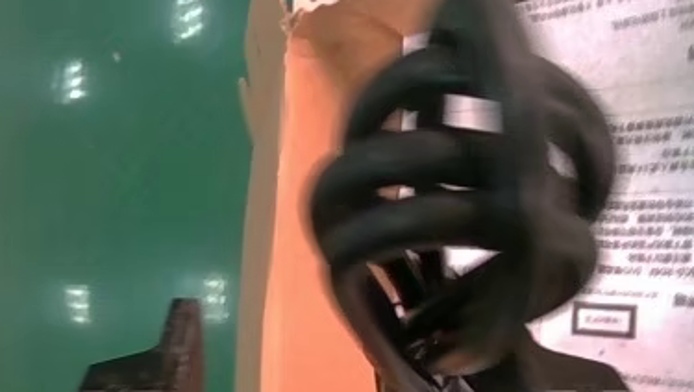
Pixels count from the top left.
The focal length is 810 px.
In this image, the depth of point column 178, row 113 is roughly 41.6 centimeters.
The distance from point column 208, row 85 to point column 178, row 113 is 2.9 centimeters.
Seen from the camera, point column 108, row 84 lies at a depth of 47.4 centimeters.
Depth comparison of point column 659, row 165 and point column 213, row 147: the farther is point column 213, row 147.
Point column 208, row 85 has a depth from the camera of 39.7 centimeters.
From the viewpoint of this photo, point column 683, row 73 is 22.2 centimeters away.
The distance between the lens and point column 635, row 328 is 22.5 centimeters.
